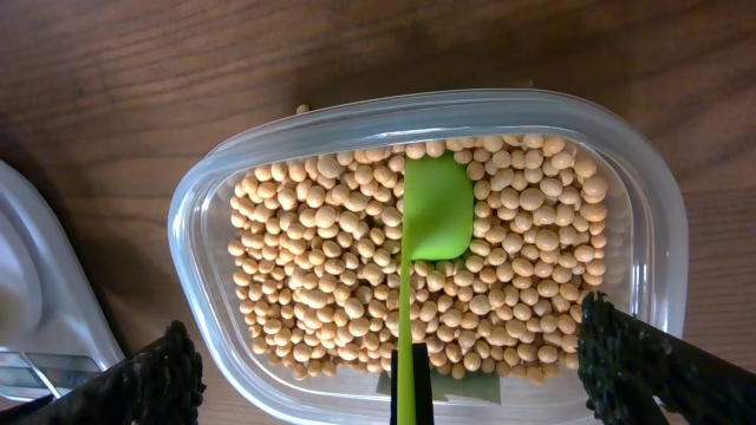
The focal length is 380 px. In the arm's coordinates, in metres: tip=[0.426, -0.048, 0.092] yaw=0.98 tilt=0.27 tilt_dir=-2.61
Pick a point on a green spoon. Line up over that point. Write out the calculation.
Green spoon: pixel (437, 234)
Spot straight below the gripper: (408, 263)
Gap right in the image ~ 0.010 m
Gap up in the image ~ 0.014 m
Image right, in the arm's axes = (cos(yaw), sin(yaw)) = (cos(0.98), sin(0.98)) = (0.557, 0.830)
Image up, in the arm's axes = (-sin(yaw), cos(yaw)) = (-0.830, 0.557)
Move = gap right * image right + gap up * image up = 0.010 * (0.557, 0.830) + 0.014 * (-0.830, 0.557) = (-0.006, 0.016) m
Target = tip + move = (0.426, -0.048) + (-0.006, 0.016) = (0.420, -0.032) m
Length of the move = sqrt((-0.006)**2 + 0.016**2) = 0.017 m
Lined up before moving (within 0.02 m)? 0.017 < 0.02, so yes
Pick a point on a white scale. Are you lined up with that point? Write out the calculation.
White scale: pixel (59, 347)
Spot straight below the gripper: (408, 263)
Gap right in the image ~ -0.253 m
Gap up in the image ~ -0.116 m
Image right, in the arm's axes = (cos(yaw), sin(yaw)) = (cos(0.98), sin(0.98)) = (0.557, 0.830)
Image up, in the arm's axes = (-sin(yaw), cos(yaw)) = (-0.830, 0.557)
Move = gap right * image right + gap up * image up = -0.253 * (0.557, 0.830) + (-0.116) * (-0.830, 0.557) = (-0.045, -0.275) m
Target = tip + move = (0.426, -0.048) + (-0.045, -0.275) = (0.381, -0.323) m
Length of the move = sqrt((-0.045)**2 + (-0.275)**2) = 0.279 m
Lined up (within 0.02 m)? 0.279 >= 0.02, so no
